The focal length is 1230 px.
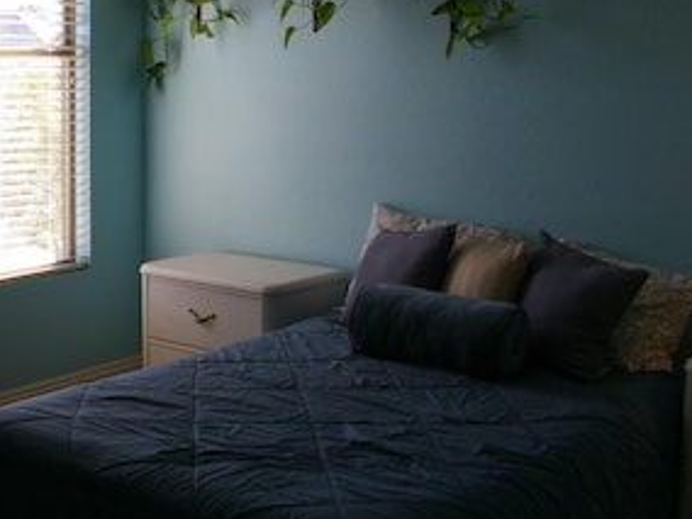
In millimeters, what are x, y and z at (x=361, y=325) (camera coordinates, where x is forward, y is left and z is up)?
(3613, -44, -191)

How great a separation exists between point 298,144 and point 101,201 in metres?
0.86

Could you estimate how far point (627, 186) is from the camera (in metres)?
3.83

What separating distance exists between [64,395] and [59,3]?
6.33ft

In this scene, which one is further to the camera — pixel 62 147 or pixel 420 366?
pixel 62 147

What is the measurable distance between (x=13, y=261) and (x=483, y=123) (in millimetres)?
1821

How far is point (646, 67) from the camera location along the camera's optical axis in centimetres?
374

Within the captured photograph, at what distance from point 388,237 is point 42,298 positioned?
1.43 meters

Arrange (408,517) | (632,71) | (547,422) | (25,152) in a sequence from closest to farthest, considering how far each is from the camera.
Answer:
(408,517), (547,422), (632,71), (25,152)

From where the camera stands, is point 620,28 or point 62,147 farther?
point 62,147

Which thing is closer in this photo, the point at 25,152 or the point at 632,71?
the point at 632,71

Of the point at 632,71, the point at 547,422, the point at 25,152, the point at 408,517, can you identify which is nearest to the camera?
the point at 408,517

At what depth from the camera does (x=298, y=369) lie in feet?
11.5

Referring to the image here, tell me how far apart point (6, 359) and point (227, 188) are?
1062 mm

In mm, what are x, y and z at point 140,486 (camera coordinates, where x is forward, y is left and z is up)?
(2701, 453, -496)

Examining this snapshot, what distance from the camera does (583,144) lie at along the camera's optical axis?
3.90m

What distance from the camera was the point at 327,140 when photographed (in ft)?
14.7

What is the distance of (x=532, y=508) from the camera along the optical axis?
9.11ft

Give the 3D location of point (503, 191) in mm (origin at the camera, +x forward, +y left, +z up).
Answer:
(4084, -516, 227)

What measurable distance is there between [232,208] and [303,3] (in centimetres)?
86

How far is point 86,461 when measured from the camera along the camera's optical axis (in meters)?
2.80

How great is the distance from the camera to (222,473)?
107 inches

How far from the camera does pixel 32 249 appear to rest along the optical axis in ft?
15.2
